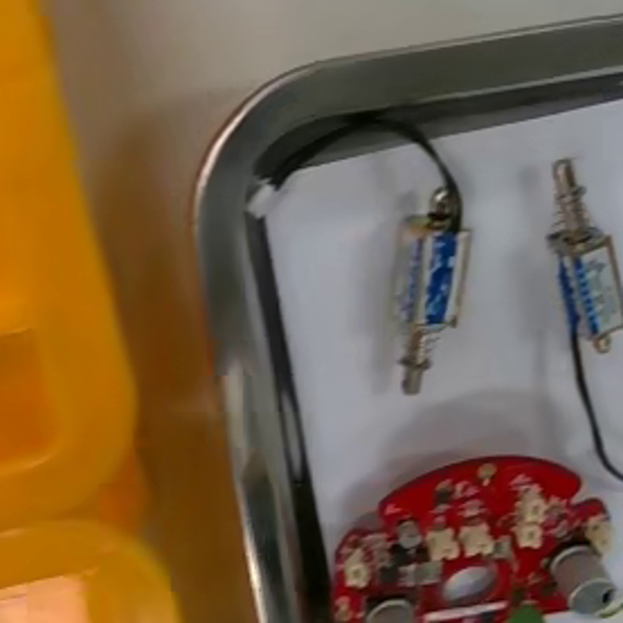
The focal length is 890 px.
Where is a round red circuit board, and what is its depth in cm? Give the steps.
Location: (464, 552)
Opposite edges: (334, 592), (607, 524)
Size in the image = √((607 - 334)² + (592 - 524)²) = 281 px
Physical size ≈ 8.9 cm
Depth = focal length · physical size / size in the image = 890 · 8.9 / 281 = 28.2 cm
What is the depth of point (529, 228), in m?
0.26
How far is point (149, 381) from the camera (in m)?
0.26
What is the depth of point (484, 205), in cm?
25.3
